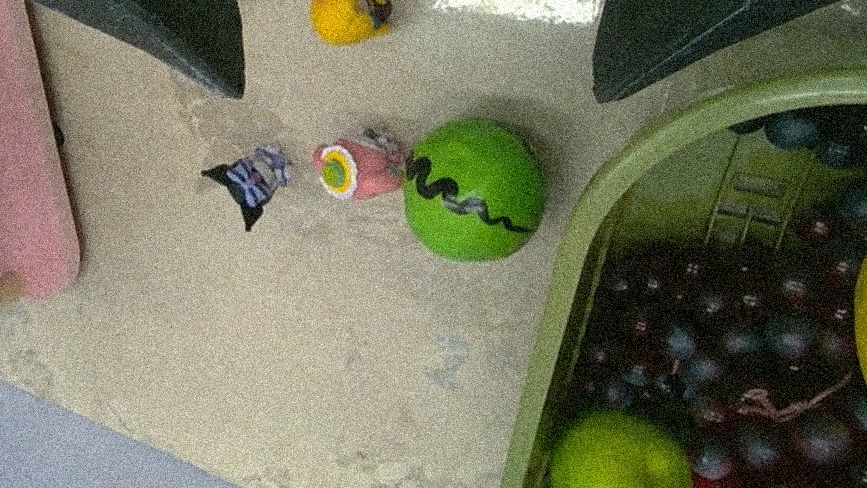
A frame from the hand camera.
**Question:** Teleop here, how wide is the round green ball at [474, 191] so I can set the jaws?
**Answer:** 75 mm.

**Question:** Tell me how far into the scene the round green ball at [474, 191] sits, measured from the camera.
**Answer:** 302 mm.

